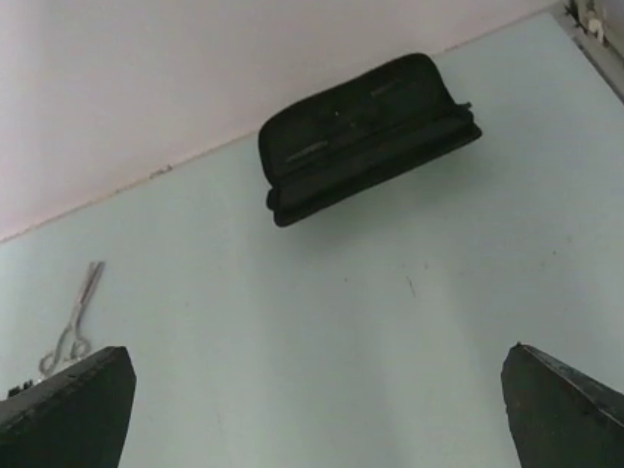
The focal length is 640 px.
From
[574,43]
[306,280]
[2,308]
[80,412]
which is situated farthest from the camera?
[2,308]

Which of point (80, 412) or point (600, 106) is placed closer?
point (80, 412)

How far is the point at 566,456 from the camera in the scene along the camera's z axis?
0.359 ft

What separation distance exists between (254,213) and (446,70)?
0.274 meters

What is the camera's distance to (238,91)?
0.799m

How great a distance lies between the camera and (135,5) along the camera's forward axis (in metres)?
0.712

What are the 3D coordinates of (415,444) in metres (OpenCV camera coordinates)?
(0.078, 0.160, 0.472)

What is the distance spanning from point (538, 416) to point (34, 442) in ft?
0.302

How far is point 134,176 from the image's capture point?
0.864 m

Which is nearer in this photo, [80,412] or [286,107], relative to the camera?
[80,412]

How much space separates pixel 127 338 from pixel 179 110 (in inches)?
11.71

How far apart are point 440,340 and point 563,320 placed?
0.320ft

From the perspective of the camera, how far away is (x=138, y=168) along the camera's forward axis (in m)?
0.855

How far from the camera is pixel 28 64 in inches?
29.20

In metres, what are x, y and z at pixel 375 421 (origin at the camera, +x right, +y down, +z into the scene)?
(0.050, 0.149, 0.498)

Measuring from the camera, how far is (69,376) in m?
0.117

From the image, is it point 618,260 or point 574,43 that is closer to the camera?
point 618,260

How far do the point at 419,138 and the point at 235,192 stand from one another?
0.237 meters

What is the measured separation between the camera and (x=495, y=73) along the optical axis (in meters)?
0.716

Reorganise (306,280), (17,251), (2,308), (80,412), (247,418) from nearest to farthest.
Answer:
(80,412)
(247,418)
(306,280)
(2,308)
(17,251)

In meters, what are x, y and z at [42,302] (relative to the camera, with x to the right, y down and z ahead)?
(-0.322, 0.082, 0.761)

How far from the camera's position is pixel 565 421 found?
11.0 cm

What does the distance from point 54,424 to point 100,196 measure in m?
0.805
